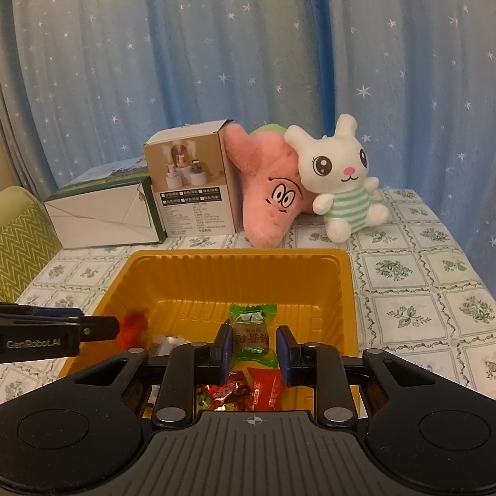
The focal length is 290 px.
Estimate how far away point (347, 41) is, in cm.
40.1
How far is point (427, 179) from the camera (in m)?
0.565
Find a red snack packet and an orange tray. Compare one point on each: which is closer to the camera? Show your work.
Red snack packet: pixel (268, 386), depth ≈ 22.8 cm
Orange tray: pixel (183, 292), depth ≈ 35.6 cm
Comparison: 22.8 < 35.6
Closer to the camera: red snack packet
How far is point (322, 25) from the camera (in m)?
0.404
